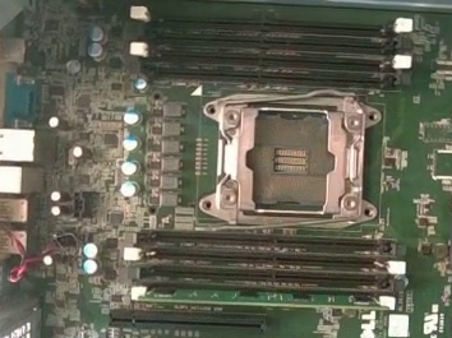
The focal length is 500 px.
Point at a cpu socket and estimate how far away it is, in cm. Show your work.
Pixel: (290, 148)
Endpoints: (218, 159), (363, 159)
Span in pixels = 363 − 218 = 145 px
True span ≈ 8.4 cm
Depth = focal length × true span ÷ span in pixels = 500 × 8.4 ÷ 145 = 29.0 cm
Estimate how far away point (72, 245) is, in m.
0.297
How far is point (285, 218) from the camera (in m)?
0.296
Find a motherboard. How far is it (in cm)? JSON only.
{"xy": [258, 167], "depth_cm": 29.4}
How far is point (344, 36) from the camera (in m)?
0.295
